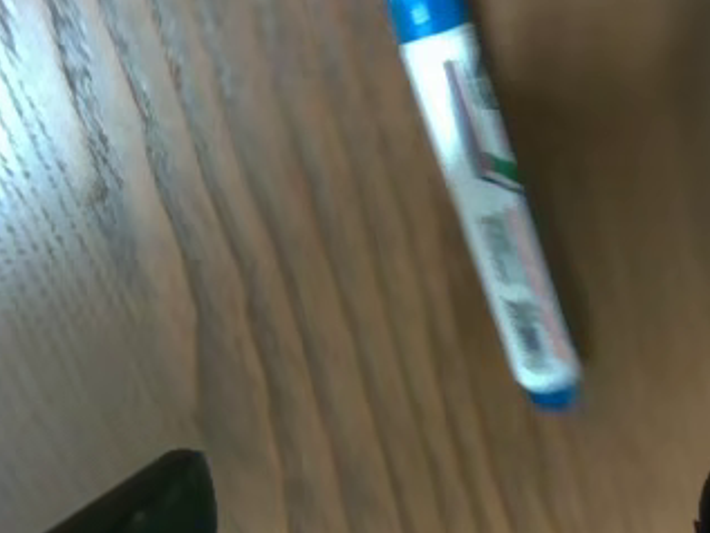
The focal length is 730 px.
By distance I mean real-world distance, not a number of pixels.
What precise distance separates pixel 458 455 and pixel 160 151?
115 mm

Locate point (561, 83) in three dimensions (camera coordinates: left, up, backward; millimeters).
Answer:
(-51, 45, -173)

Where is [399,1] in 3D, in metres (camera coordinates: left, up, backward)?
(-0.010, 0.057, -0.153)

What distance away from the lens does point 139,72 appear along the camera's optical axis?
168 millimetres

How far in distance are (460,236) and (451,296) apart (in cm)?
1.7

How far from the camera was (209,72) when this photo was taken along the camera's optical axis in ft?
0.552

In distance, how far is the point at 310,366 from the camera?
196 millimetres

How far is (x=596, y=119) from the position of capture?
0.577ft

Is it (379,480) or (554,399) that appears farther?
(379,480)

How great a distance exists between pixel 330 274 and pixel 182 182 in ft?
0.137

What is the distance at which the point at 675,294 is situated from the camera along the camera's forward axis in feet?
0.638

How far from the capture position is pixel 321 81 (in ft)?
0.557

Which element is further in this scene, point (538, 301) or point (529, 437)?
point (529, 437)

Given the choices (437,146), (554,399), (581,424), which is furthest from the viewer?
(581,424)

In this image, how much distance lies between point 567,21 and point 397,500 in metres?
0.139

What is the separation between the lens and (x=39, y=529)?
209 mm

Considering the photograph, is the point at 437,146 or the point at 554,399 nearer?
the point at 437,146

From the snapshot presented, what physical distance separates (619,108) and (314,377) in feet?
0.346

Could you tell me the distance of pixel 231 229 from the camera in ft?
0.596

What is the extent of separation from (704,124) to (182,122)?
13.0 cm

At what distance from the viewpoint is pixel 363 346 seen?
0.194 metres

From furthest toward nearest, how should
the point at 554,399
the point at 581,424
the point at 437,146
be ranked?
the point at 581,424, the point at 554,399, the point at 437,146

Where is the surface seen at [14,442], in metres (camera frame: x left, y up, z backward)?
(0.085, -0.044, -0.199)
